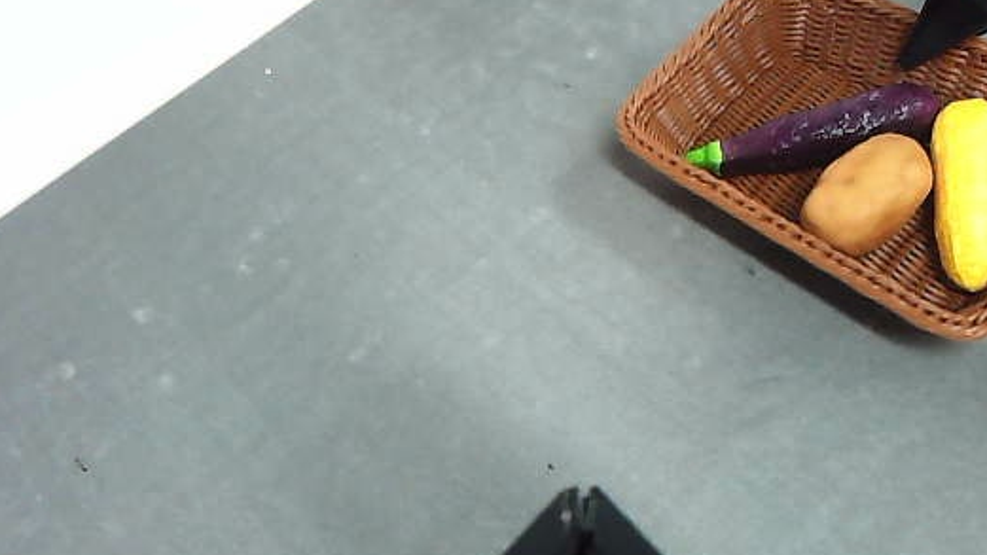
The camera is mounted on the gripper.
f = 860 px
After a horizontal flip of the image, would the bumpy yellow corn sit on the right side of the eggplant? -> no
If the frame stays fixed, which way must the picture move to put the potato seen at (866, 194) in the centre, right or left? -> left
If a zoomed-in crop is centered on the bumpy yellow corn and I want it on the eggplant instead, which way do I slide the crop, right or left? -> left
